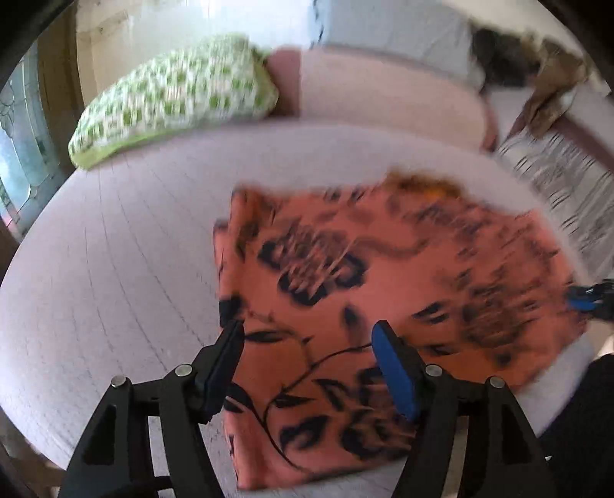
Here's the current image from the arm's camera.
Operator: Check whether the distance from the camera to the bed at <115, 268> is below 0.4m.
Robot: Yes.
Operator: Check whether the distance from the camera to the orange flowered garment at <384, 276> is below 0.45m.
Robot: Yes.
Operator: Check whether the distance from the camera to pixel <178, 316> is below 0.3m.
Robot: Yes.
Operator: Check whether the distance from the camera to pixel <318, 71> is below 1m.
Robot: Yes.
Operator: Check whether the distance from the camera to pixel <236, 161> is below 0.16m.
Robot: No.
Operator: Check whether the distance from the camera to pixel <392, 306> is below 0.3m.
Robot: Yes.
